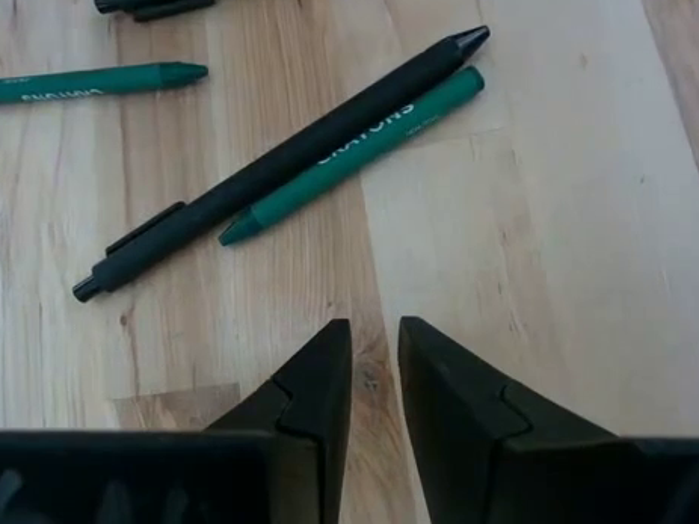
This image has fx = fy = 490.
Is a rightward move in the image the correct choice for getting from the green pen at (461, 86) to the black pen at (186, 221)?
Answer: no
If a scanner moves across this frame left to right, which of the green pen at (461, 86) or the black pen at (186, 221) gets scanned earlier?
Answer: the black pen
